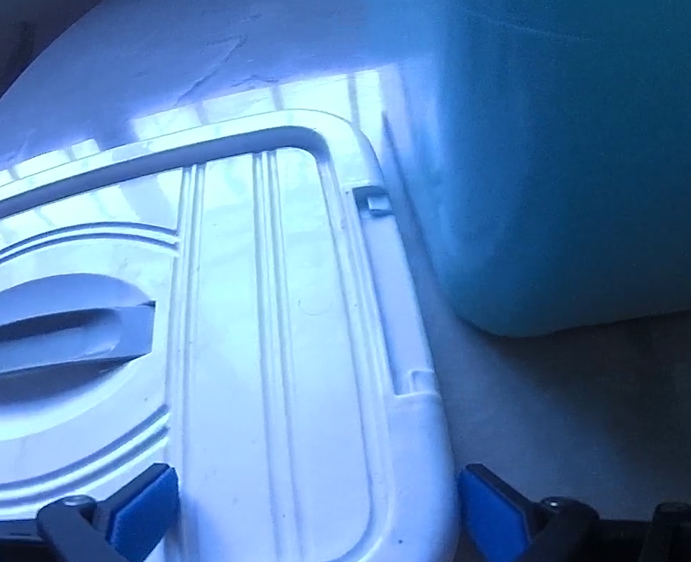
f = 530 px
how far apart the point at (556, 120) and the point at (636, 54)
(a) 2.4 centimeters (b) 3.4 centimeters
=> (a)
How far off is the point at (636, 54) from whoever took this picture?
(a) 8.7 centimeters (b) 4.7 centimeters
=> (a)
Does the point at (364, 403) or the point at (556, 120) sit farther from the camera?
(a) the point at (556, 120) (b) the point at (364, 403)
=> (b)
Quick one: depth of the point at (682, 356)?
(a) 17.5 centimeters (b) 9.2 centimeters
=> (a)
If you stretched a string from the point at (316, 259) straight to the point at (682, 356), how long would it be?
(a) 14.7 centimeters (b) 9.8 centimeters (c) 21.9 centimeters
=> (a)
